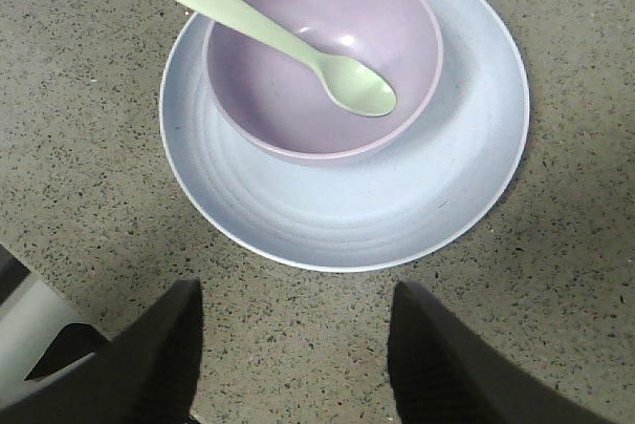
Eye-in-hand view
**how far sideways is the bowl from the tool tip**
right: 35 mm

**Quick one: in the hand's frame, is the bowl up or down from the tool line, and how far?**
up: 60 mm

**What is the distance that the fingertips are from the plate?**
200 mm

